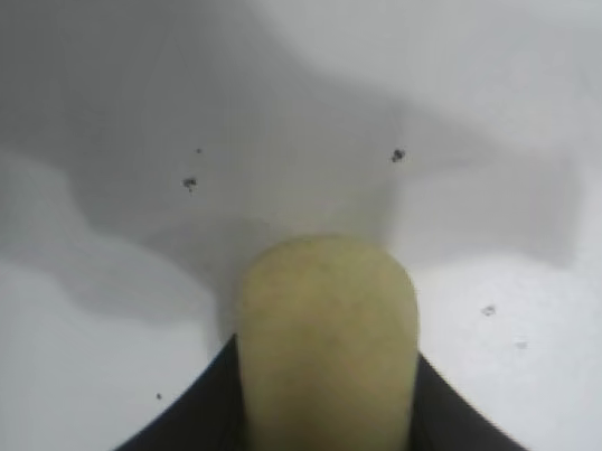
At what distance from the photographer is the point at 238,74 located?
4.97 inches

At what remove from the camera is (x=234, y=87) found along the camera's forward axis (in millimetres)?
127

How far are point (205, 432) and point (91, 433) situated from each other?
0.302 feet

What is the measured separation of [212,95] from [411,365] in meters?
0.072

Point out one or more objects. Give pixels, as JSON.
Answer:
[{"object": "pastry", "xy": [326, 360]}]

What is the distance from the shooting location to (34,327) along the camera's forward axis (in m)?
0.148

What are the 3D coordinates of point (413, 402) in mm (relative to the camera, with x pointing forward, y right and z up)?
(87, 17, -27)

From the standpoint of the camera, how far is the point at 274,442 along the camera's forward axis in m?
0.095

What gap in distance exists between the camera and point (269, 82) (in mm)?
126

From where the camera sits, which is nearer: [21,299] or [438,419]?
[438,419]

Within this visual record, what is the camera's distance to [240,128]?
0.129m

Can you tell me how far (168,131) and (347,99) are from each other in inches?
1.62

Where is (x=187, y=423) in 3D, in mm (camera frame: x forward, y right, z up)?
(80, -15, -27)

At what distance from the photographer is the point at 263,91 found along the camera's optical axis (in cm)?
12.7

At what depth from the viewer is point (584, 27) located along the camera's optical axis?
11.8 centimetres

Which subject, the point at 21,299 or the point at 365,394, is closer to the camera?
the point at 365,394
